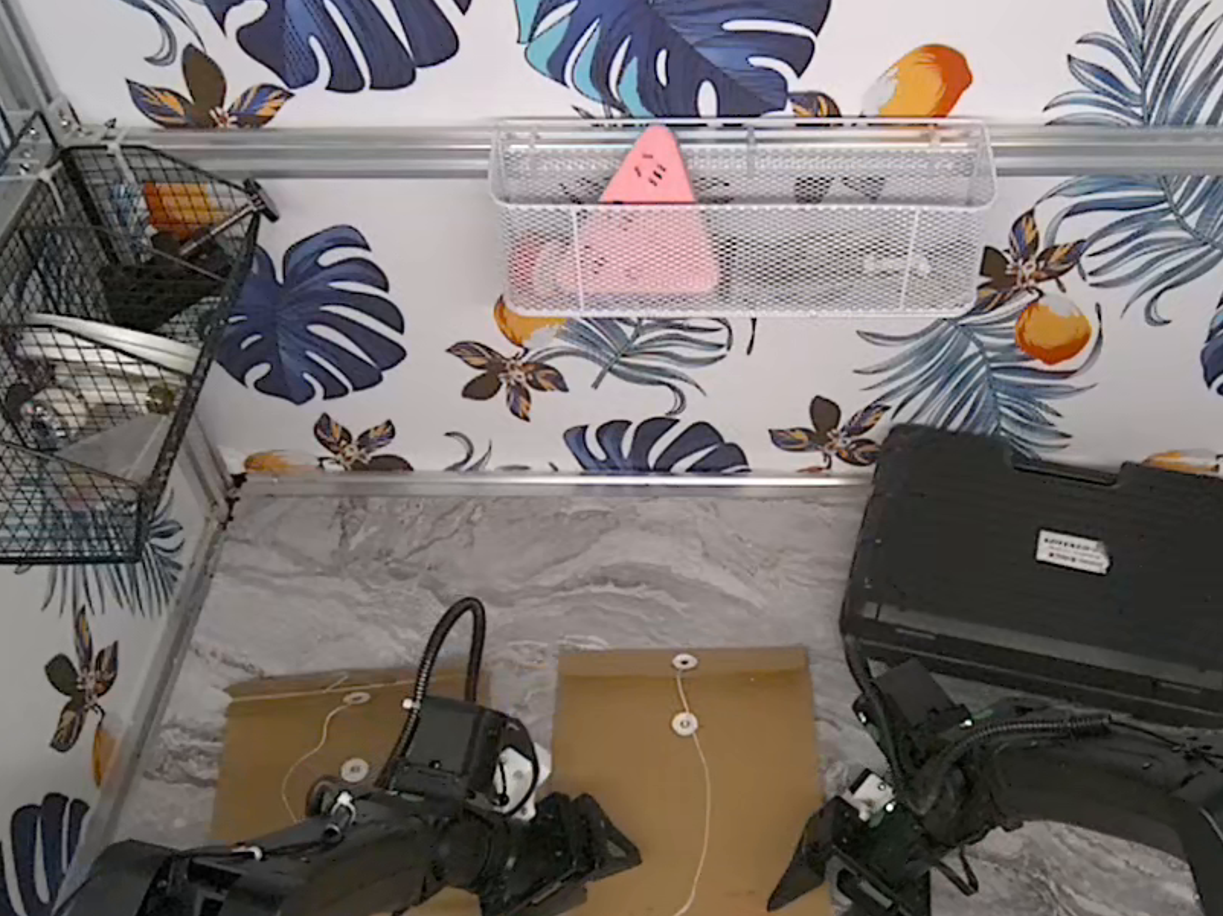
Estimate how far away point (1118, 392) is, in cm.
119.6
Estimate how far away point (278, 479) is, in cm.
128.8
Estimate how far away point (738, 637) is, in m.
1.120
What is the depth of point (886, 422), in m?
1.225
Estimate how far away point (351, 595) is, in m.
1.152
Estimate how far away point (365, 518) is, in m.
1.219
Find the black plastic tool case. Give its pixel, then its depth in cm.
(1136, 579), 107.1 cm
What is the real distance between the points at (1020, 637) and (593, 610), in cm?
41.1
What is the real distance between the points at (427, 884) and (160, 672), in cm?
59.8
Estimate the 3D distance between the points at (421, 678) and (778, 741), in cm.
36.8
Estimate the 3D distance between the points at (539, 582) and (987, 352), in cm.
51.1
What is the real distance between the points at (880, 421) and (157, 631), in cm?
78.4
